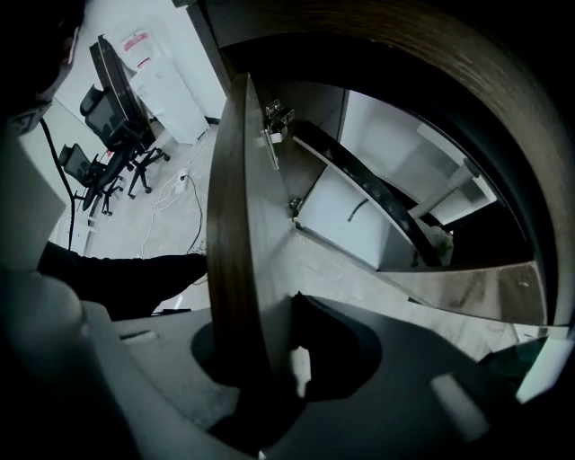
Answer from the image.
### Hey, which is nearer the camera, the spot at pixel (382, 199) or the spot at pixel (191, 145)?
That would be the spot at pixel (382, 199).

### Compare the depth of the spot at pixel (203, 189) and the spot at pixel (385, 166). Which is farther?
The spot at pixel (203, 189) is deeper.

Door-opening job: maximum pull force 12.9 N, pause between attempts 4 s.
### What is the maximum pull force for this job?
12.9 N

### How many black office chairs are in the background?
Two chairs

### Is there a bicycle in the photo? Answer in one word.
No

### The spot at (377, 193) — depth? In cm, please.
28.0 cm or so.

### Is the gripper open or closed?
The gripper is closed on the edge of the cabinet door.

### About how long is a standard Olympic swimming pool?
50 metres

